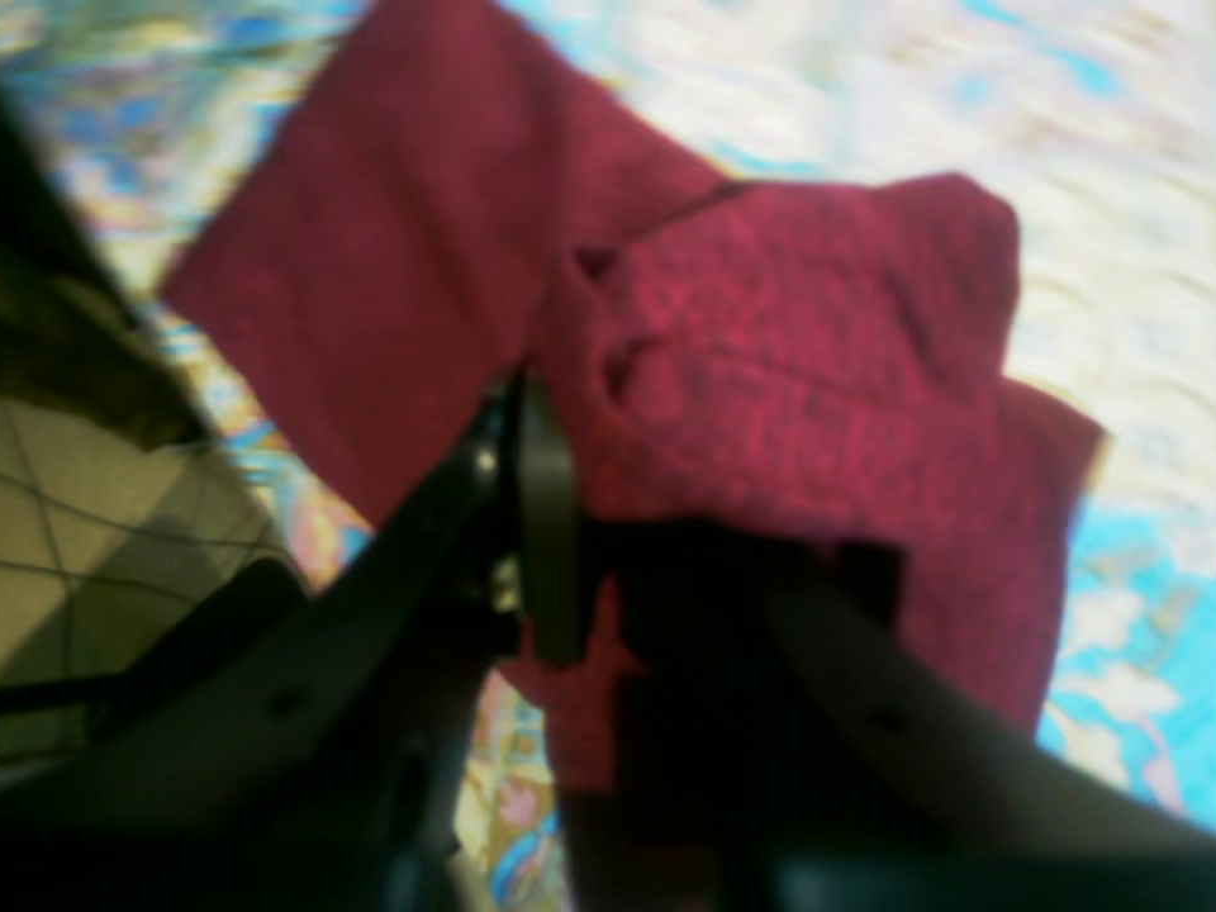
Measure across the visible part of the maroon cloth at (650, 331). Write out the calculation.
Real size ≈ 30.0 cm
Edge pixels: (234, 199), (1085, 469)
Size in the image = √((1085 - 234)² + (469 - 199)²) = 893 px
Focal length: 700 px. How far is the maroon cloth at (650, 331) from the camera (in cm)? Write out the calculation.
Depth = focal length · real size / size in the image = 700 · 30.0 / 893 = 23.5 cm
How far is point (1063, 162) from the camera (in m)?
0.196
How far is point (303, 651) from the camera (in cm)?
6.3
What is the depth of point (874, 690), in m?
0.060
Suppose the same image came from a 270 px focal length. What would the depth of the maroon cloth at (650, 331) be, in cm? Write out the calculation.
Depth = focal length · real size / size in the image = 270 · 30.0 / 893 = 9.1 cm
